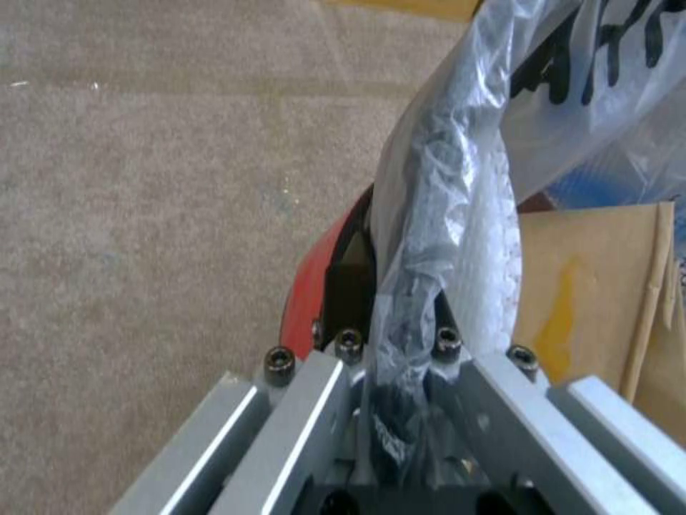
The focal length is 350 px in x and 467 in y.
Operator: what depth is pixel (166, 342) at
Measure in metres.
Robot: 0.414 m
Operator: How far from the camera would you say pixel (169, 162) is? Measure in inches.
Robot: 20.6 in
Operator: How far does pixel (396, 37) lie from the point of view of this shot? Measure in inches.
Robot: 35.6 in
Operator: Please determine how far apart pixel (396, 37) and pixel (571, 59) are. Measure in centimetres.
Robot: 87.8 cm
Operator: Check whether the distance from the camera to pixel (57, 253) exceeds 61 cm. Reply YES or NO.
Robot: NO
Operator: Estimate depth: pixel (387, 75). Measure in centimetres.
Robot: 81.3 cm
